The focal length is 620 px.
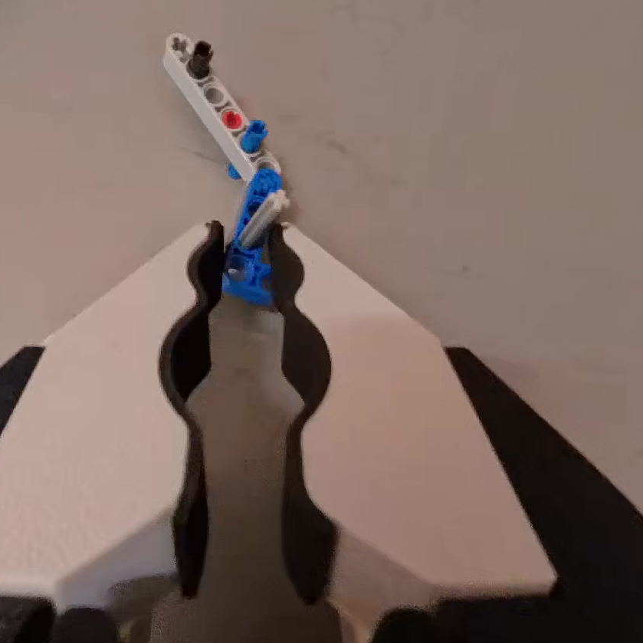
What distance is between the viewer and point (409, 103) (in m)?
0.188

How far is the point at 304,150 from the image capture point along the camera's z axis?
0.177m

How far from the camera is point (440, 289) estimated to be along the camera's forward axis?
0.567 feet

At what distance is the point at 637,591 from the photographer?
0.228ft

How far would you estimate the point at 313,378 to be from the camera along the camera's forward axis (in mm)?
106
